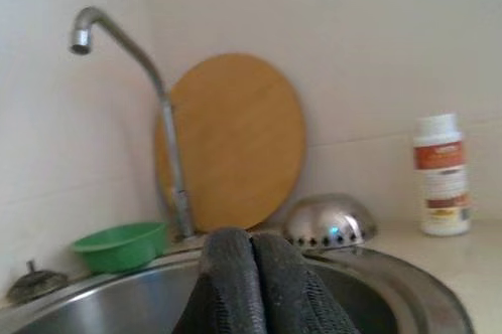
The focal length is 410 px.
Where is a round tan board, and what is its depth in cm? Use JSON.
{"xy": [238, 115], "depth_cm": 64.2}
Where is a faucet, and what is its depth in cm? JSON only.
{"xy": [91, 15], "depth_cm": 45.6}
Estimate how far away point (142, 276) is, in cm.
53.5
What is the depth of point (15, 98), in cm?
54.7
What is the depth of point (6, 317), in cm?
45.7
